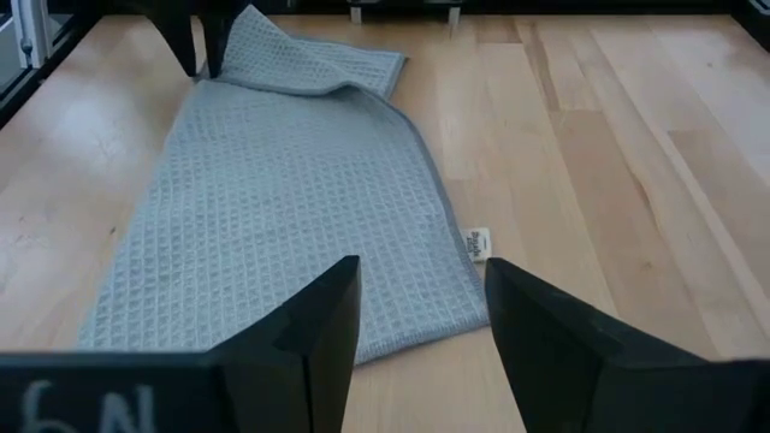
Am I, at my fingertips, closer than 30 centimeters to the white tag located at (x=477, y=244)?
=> Yes.
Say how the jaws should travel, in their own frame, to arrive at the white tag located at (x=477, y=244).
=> Right 5.1 centimeters, then down 5.2 centimeters, then forward 13.9 centimeters.
